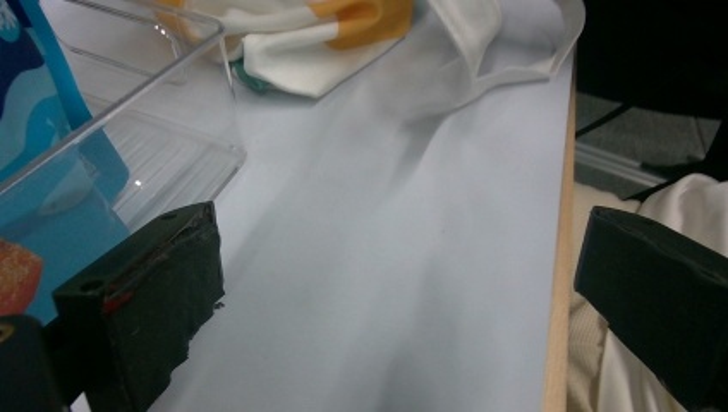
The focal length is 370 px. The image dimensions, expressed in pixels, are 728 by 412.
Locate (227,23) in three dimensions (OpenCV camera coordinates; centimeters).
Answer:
(-8.6, -11.6, 23.4)

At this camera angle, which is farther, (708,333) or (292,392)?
(292,392)

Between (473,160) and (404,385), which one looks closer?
(404,385)

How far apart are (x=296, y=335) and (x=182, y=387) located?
0.154ft

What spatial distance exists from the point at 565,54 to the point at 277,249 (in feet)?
0.92

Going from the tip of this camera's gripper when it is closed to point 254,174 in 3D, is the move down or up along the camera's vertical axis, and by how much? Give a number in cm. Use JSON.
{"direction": "up", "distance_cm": 2.6}

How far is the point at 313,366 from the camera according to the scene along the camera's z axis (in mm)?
153

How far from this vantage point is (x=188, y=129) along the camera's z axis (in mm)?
219

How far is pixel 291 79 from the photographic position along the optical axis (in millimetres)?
245

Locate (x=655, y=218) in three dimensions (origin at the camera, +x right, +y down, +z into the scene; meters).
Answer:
(0.224, 0.010, 0.285)

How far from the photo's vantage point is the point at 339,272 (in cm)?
18.1

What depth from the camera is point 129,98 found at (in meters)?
0.12

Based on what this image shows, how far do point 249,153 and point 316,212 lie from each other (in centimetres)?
6.0

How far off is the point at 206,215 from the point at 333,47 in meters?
0.21

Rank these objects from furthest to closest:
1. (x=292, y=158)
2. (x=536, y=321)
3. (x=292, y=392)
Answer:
(x=292, y=158) → (x=536, y=321) → (x=292, y=392)

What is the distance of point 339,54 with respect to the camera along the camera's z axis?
264 millimetres

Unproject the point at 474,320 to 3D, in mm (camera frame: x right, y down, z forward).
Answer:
(51, 52, 172)

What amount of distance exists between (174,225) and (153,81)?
0.268 ft

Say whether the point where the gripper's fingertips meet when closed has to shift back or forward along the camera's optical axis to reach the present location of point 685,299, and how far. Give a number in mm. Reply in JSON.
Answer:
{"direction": "back", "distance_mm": 48}

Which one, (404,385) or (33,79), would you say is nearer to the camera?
(33,79)

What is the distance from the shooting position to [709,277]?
0.06 metres

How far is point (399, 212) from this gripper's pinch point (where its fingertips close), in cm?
9.4

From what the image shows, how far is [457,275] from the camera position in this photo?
0.609 ft

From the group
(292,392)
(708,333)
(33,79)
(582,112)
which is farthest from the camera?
(582,112)

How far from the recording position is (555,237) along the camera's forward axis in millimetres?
205

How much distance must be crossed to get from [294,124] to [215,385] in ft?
0.52

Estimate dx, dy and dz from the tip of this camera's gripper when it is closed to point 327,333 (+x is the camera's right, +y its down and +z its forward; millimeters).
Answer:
(-26, 48, 49)
